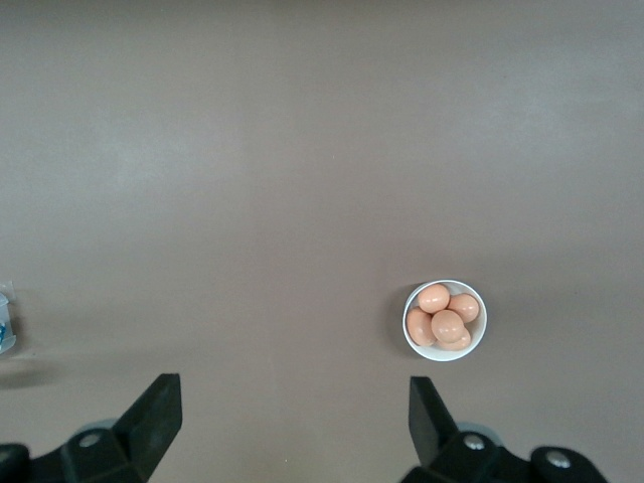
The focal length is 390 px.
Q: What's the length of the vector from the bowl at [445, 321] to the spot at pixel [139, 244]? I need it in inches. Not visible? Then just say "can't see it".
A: approx 17.7in
